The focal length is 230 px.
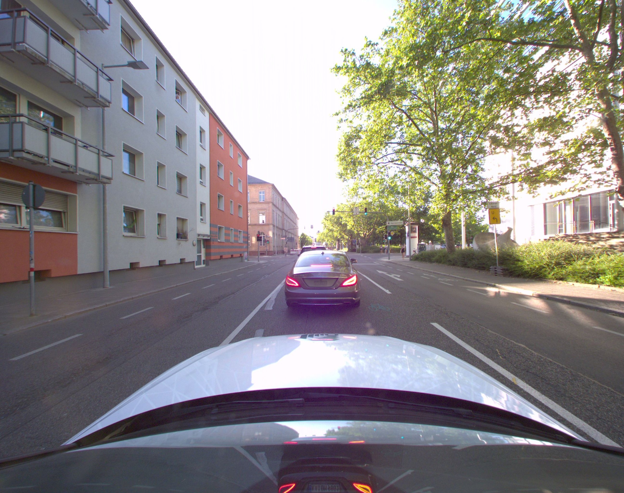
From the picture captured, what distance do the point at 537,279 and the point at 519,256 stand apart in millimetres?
1247

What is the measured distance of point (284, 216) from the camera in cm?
5897

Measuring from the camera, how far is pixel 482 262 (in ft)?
41.1

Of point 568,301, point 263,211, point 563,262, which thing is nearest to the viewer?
point 568,301

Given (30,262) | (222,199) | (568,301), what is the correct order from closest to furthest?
1. (568,301)
2. (30,262)
3. (222,199)

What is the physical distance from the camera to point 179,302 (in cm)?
697

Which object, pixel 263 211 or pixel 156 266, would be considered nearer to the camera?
pixel 156 266

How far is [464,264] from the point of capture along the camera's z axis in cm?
1428

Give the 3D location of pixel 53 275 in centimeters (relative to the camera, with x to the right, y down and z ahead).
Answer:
(-842, 97, 749)

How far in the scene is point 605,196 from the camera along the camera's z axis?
7.64 m

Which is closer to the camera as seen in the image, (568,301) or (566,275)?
(568,301)

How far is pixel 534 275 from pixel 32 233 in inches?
696

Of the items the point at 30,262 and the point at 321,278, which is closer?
the point at 321,278

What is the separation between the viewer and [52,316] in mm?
5592

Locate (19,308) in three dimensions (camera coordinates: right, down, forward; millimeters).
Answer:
(-7911, 1668, 6215)

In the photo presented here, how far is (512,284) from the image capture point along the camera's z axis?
28.6 ft

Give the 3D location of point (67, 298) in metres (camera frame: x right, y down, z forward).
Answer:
(-7.72, 1.65, 7.24)

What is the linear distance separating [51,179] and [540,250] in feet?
59.8

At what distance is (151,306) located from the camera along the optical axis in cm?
656

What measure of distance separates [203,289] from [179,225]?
7501 mm

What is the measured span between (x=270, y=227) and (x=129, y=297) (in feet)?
123

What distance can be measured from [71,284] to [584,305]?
613 inches

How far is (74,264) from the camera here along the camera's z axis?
26.7 ft
